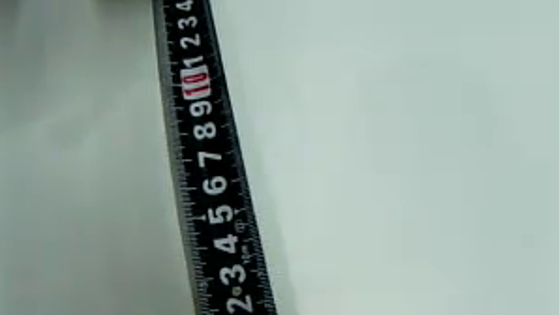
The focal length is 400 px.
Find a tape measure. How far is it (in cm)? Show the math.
Position in the image: (224, 252)
Opposite edges: (175, 178), (243, 163)
Span in the image = √((243 − 175)² + (178 − 163)²) = 70 px
True span ≈ 2.2 cm
Distance = focal length × true span ÷ span in the image = 400 × 2.2 ÷ 70 = 12.6 cm
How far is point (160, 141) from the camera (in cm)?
14.8
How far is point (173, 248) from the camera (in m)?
0.135
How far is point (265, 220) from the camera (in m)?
0.138
